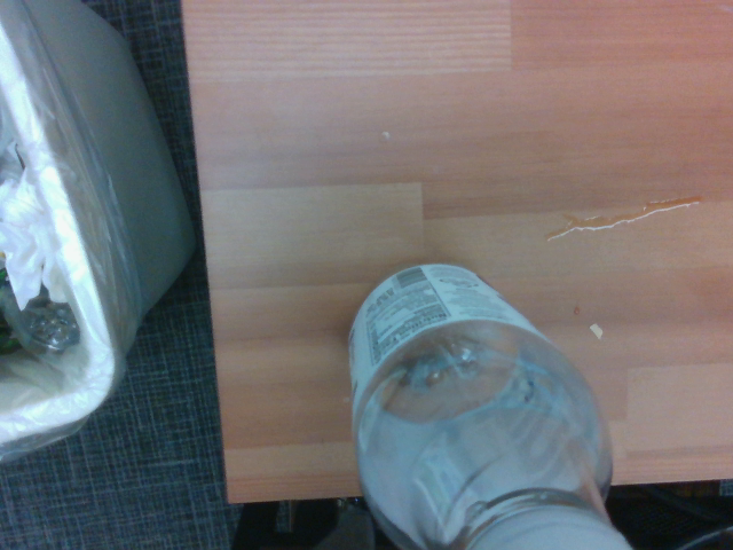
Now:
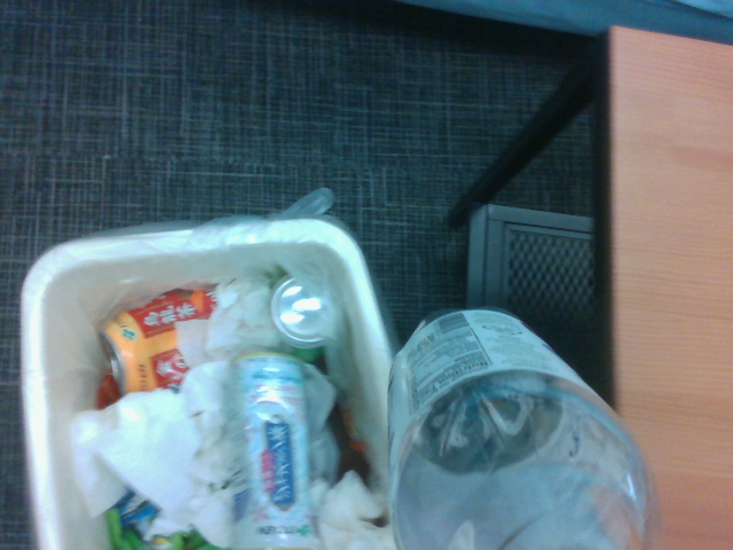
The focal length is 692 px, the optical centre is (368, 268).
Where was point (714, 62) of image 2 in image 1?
out of view
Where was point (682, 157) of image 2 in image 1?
out of view
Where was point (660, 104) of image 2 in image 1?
out of view
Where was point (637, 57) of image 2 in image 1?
out of view
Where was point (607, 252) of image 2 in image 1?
out of view
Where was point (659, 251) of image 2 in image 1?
out of view
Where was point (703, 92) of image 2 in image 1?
out of view
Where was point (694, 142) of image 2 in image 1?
out of view
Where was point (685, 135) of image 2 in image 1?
out of view
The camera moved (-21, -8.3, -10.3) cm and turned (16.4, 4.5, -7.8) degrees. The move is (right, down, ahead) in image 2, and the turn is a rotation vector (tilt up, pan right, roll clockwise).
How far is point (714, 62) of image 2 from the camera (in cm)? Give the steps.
Same point in image 1: out of view, so can't triangulate
Estimated depth ~ 42.7 cm
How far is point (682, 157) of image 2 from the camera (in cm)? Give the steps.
Same point in image 1: out of view, so can't triangulate
Estimated depth ~ 41.8 cm
